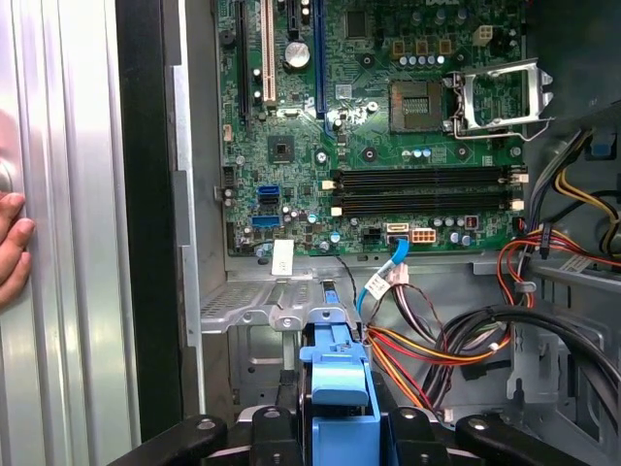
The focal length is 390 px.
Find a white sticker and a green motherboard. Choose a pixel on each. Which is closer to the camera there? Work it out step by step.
White sticker: at (283, 247), depth: about 25.9 cm
Green motherboard: at (337, 104), depth: about 30.8 cm
Comparison: 25.9 < 30.8
Answer: white sticker
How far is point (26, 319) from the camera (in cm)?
33.9
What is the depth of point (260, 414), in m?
0.112
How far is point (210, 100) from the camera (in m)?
0.294
